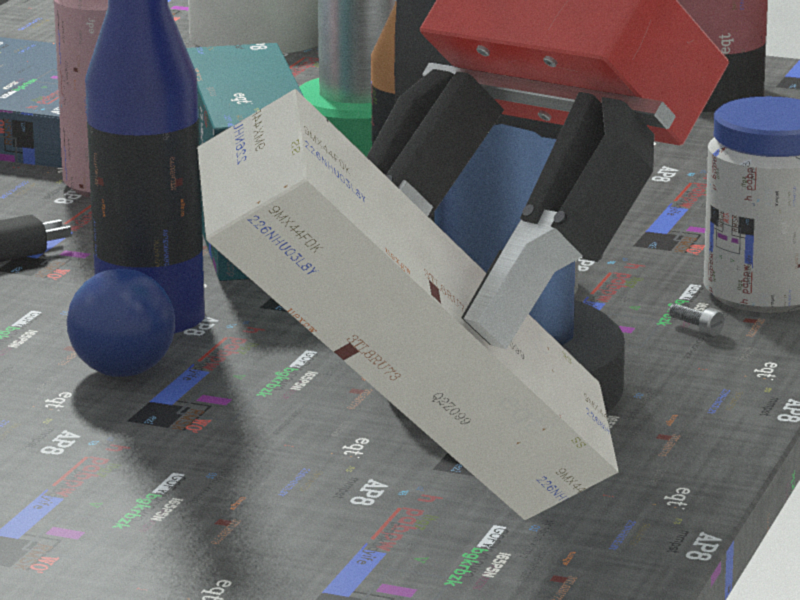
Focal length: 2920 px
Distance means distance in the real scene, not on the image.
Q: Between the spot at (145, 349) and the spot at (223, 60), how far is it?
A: roughly 30 cm
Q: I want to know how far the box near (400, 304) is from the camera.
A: roughly 98 cm
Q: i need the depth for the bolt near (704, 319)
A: roughly 157 cm
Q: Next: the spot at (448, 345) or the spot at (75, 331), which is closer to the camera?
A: the spot at (448, 345)
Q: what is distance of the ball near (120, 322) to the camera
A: roughly 150 cm
